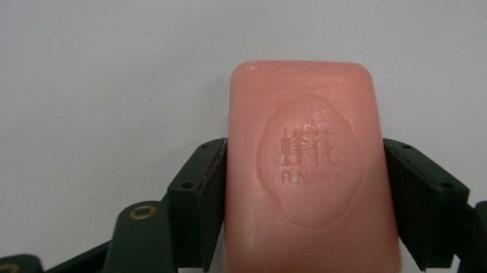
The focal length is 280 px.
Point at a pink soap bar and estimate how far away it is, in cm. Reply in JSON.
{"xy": [312, 237], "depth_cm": 7.5}
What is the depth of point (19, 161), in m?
0.111
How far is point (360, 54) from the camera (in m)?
0.136
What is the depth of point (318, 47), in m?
0.136
